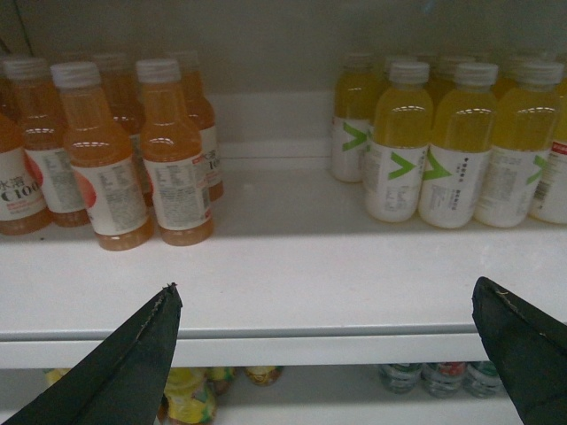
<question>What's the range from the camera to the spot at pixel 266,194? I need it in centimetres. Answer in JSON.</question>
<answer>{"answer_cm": 52.3}</answer>
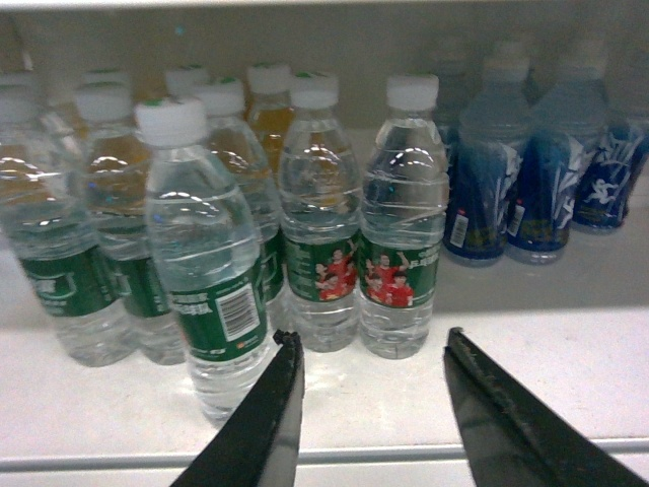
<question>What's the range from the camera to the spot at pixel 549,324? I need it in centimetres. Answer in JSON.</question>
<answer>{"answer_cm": 38.3}</answer>
